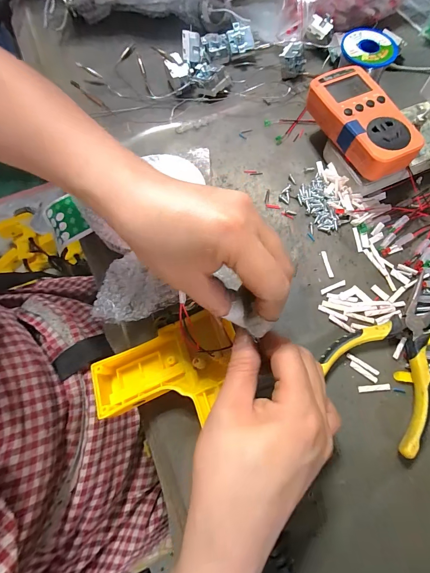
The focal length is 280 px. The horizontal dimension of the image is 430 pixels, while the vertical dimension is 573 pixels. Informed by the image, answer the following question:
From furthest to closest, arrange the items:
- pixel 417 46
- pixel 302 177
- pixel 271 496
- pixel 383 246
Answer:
pixel 417 46 > pixel 302 177 > pixel 383 246 > pixel 271 496

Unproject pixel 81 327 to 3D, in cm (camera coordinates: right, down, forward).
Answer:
(-14.8, 4.0, 36.1)

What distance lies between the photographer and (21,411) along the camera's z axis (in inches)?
9.93

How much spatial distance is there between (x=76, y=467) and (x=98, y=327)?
0.13 meters

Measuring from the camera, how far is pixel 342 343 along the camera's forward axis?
24.4 centimetres

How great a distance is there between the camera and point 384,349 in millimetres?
253

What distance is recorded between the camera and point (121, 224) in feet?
0.53

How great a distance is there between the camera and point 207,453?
0.16 m

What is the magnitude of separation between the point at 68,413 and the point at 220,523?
0.20 m

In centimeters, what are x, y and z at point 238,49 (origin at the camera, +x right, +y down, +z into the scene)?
(3.4, -32.9, 34.5)

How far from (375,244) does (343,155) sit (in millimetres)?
102

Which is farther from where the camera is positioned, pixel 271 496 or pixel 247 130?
pixel 247 130

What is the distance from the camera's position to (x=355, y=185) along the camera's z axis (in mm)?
271

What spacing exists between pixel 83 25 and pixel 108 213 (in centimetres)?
44.4

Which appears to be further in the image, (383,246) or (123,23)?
(123,23)

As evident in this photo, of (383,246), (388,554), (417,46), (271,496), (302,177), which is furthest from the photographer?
(417,46)

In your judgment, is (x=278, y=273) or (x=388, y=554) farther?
(x=388, y=554)

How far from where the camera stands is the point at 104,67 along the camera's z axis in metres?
0.37

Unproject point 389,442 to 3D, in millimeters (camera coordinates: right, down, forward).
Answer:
(147, 126, 235)

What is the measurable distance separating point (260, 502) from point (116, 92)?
17.34 inches

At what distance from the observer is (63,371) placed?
1.025ft

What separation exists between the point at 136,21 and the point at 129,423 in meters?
0.55

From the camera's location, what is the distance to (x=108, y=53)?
0.38 meters
